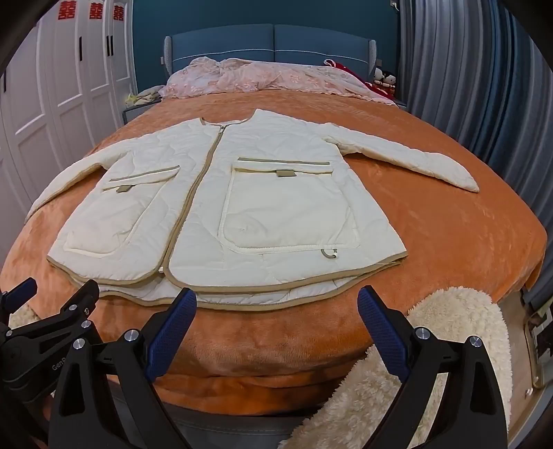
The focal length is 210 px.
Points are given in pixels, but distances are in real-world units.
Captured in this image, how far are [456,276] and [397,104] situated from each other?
214.4cm

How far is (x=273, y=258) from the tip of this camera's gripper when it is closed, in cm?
7.9

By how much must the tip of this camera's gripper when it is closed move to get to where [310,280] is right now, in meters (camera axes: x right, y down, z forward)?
(0.029, 0.007, 0.065)

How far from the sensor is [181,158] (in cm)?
38.1

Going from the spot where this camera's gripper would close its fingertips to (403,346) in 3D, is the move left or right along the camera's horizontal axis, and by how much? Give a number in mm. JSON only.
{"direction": "right", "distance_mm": 48}

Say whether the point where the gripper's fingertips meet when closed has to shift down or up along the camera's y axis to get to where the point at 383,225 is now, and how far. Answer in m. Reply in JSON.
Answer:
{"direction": "up", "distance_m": 0.047}

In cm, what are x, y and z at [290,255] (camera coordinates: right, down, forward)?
(1.3, 2.2, 21.1)

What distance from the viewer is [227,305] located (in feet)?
0.592

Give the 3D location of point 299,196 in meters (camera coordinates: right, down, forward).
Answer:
(0.028, -0.048, 0.276)

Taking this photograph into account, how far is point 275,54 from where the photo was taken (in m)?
1.396

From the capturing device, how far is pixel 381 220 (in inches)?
10.18

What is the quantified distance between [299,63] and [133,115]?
61.45 inches

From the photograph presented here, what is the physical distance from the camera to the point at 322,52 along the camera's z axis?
138.9 cm

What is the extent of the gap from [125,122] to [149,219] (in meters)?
2.024

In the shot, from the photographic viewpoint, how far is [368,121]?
2.416 ft

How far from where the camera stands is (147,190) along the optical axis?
29.2 centimetres

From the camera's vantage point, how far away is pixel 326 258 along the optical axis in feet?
0.695

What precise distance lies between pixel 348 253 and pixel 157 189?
29.0 centimetres

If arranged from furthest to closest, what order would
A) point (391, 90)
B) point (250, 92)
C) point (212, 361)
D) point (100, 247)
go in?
point (391, 90) → point (250, 92) → point (100, 247) → point (212, 361)

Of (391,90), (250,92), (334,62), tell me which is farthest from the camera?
(391,90)

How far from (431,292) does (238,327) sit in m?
0.221

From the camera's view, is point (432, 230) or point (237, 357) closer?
point (237, 357)

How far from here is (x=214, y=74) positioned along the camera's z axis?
1171 mm

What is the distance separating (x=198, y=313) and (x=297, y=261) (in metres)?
0.109

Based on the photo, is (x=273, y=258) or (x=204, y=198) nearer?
(x=273, y=258)

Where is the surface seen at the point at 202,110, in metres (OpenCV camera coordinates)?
(-0.341, -0.557, 0.813)

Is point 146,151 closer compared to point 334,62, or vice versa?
point 146,151
